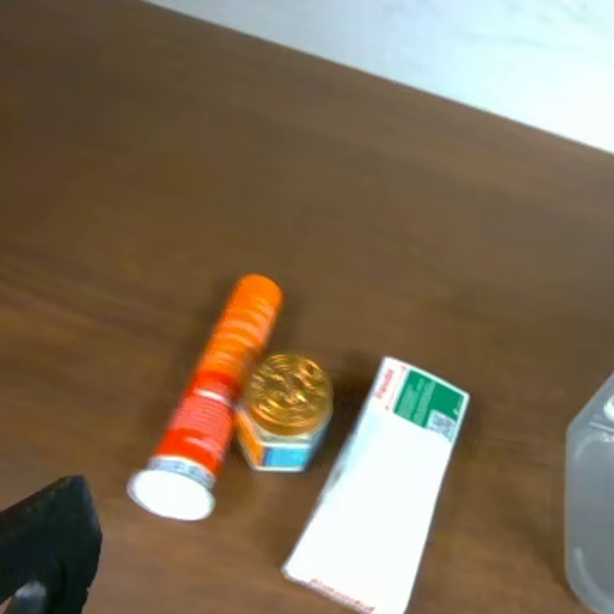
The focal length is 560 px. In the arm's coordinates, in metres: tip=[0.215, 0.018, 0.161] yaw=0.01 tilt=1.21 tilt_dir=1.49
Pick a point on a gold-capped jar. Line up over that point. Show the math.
Gold-capped jar: at (283, 415)
Where the gripper would land: below the picture
Error right in the picture ≈ -0.009 m
Error up in the picture ≈ 0.091 m
Picture right, in the arm's axes = (cos(yaw), sin(yaw)) = (cos(0.01), sin(0.01)) = (1.000, 0.010)
Picture up, in the arm's axes = (-sin(yaw), cos(yaw)) = (-0.010, 1.000)
Move = error right · picture right + error up · picture up = -0.009 · (1.000, 0.010) + 0.091 · (-0.010, 1.000) = (-0.010, 0.091) m
Target = tip + move = (0.215, 0.018) + (-0.010, 0.091) = (0.205, 0.109) m
Length of the move = √((-0.010)² + 0.091²) = 0.092 m
Lined up already (within 0.02 m)? 0.092 ≥ 0.02, so no
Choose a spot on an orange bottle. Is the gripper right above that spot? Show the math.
Orange bottle: at (169, 488)
Where the gripper would land: below the picture
Error right in the picture ≈ -0.052 m
Error up in the picture ≈ 0.064 m
Picture right, in the arm's axes = (cos(yaw), sin(yaw)) = (cos(0.01), sin(0.01)) = (1.000, 0.010)
Picture up, in the arm's axes = (-sin(yaw), cos(yaw)) = (-0.010, 1.000)
Move = error right · picture right + error up · picture up = -0.052 · (1.000, 0.010) + 0.064 · (-0.010, 1.000) = (-0.053, 0.063) m
Target = tip + move = (0.215, 0.018) + (-0.053, 0.063) = (0.162, 0.081) m
Length of the move = √((-0.053)² + 0.063²) = 0.082 m
Lined up (within 0.02 m)? 0.082 ≥ 0.02, so no
